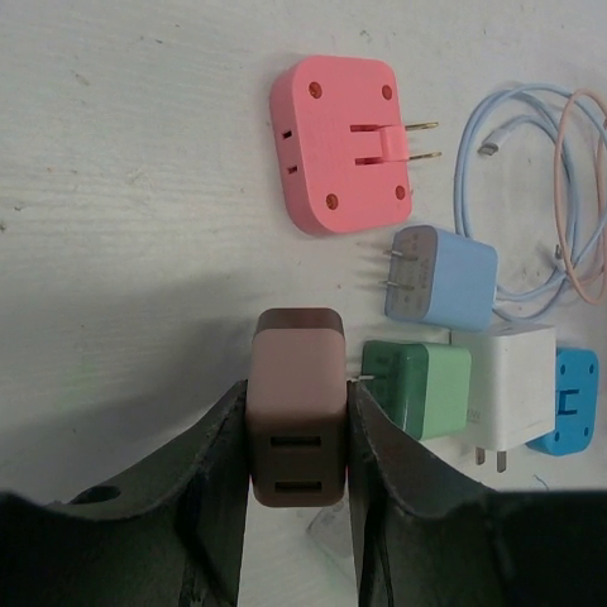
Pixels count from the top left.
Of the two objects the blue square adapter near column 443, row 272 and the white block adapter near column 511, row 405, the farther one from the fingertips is the white block adapter.
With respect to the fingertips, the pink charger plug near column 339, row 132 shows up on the right side of the frame.
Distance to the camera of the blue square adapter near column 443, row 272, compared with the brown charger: farther.
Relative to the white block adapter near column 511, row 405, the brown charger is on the left in the image.
